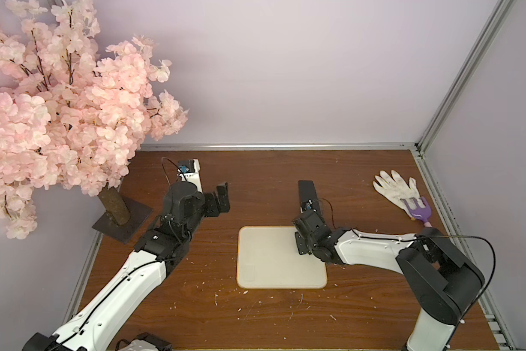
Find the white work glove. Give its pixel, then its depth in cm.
(391, 187), 110.3 cm
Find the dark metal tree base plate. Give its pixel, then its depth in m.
(106, 225), 1.024 m
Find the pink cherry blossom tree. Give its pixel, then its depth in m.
(100, 103), 0.652 m
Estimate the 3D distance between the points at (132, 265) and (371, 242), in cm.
44.0
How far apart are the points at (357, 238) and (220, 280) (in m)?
0.443
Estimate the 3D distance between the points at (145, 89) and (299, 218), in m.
0.467
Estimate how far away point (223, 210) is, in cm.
74.3
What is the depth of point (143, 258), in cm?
54.2
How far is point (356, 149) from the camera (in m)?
1.243
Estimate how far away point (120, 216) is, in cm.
97.7
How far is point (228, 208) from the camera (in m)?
0.737
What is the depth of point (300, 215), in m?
0.782
